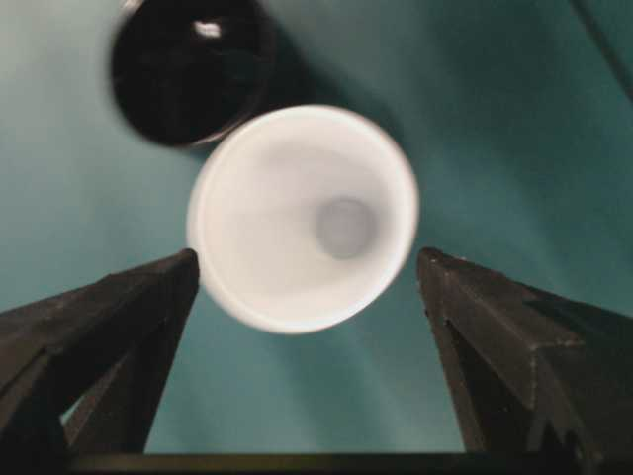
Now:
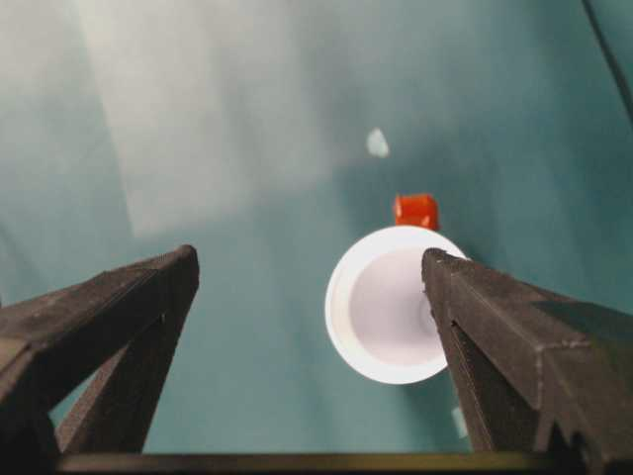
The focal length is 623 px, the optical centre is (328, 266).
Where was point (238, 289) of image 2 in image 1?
[20, 162]
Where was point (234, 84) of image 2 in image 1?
out of view
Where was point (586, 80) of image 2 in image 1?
out of view
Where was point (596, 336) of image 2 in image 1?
on the gripper
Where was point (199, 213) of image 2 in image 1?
out of view
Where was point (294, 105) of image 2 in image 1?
out of view
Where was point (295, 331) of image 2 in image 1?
[95, 196]
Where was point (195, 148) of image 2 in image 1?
out of view
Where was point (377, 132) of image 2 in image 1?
out of view
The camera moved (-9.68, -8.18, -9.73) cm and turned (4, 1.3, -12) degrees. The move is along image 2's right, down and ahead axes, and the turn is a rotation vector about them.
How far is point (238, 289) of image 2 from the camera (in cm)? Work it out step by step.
In image 1: (20, 162)
Lens distortion: small
With the camera's turn undone = (20, 162) rotated by (-4, -1.3, 12) degrees = (30, 142)
Shift in x = 30 - 238 = -208 px
Pixels from centre = 30 - 328 = -298 px
Depth = (focal length * move right - pixels from centre * move ahead) / shift = (623 * (-9.68) - (-298) * (-9.73)) / (-208) = (-6030.64 - 2899.54) / (-208) = -8930.18 / (-208) = 42.9 cm
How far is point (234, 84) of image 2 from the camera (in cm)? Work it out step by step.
In image 1: out of view, so can't triangulate
Estimated depth ~ 43.3 cm
